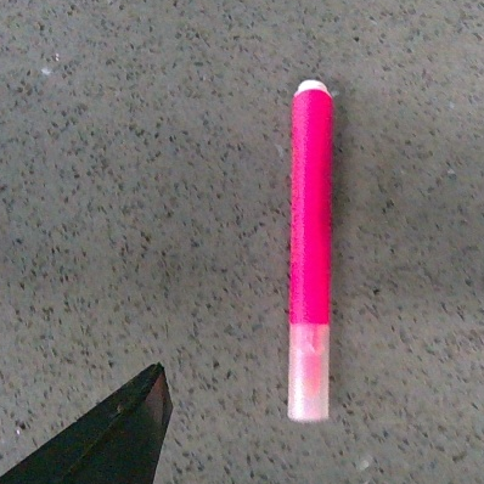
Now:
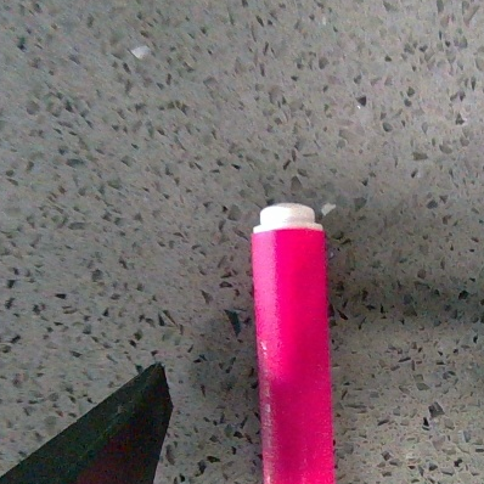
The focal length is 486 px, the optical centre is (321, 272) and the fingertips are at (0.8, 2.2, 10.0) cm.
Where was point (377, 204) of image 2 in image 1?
[361, 92]
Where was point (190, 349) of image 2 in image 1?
[254, 164]
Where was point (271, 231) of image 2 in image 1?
[304, 92]
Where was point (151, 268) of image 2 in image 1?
[235, 119]
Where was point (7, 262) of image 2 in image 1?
[157, 113]
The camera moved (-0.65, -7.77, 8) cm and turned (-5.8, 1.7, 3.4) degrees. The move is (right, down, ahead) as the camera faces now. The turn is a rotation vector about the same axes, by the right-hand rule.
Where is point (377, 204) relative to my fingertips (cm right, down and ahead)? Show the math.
Same point in image 1: (361, 92)
Lens distortion: small
Corrected for the turn = (361, 92) rotated by (5.8, -1.7, -3.4) degrees = (335, 32)
Shift in y = 32 − 204 = -172 px
Pixels from centre = 32 − 272 = -240 px
Depth = (focal length × move down − pixels from centre × move ahead) ÷ shift = (486 × (-7.77) − (-240) × 8) ÷ (-172) = (-3776.22 − (-1920)) ÷ (-172) = -1856.22 ÷ (-172) = 10.8 cm
Right of the camera = (x − centre x) × depth ÷ focal length = (377 − 321) × 10.8 ÷ 486 = 1.2 cm
Down from the camera = (y − centre y) × depth ÷ focal length = (204 − 272) × 10.8 ÷ 486 = -1.5 cm
From the fingertips = (right, down, depth) − fingertips = (1.2, -1.5, 10.8) − (0.8, 2.2, 10.0) = (0.4, -3.7, 0.8) cm
Between the fingers? no
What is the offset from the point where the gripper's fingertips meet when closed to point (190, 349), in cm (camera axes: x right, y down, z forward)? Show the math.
Same point in image 1: (254, 164)
Lens distortion: small
Corrected for the turn = (254, 164) rotated by (5.8, -1.7, -3.4) degrees = (229, 115)
Shift in y = 115 − 349 = -234 px
Pixels from centre = 115 − 272 = -157 px
Depth = (focal length × move down − pixels from centre × move ahead) ÷ shift = (486 × (-7.77) − (-157) × 8) ÷ (-234) = (-3776.22 − (-1256)) ÷ (-234) = -2520.22 ÷ (-234) = 10.8 cm
Right of the camera = (x − centre x) × depth ÷ focal length = (190 − 321) × 10.8 ÷ 486 = -2.9 cm
Down from the camera = (y − centre y) × depth ÷ focal length = (349 − 272) × 10.8 ÷ 486 = 1.7 cm
From the fingertips = (right, down, depth) − fingertips = (-2.9, 1.7, 10.8) − (0.8, 2.2, 10.0) = (-3.7, -0.5, 0.8) cm
Between the fingers? maybe
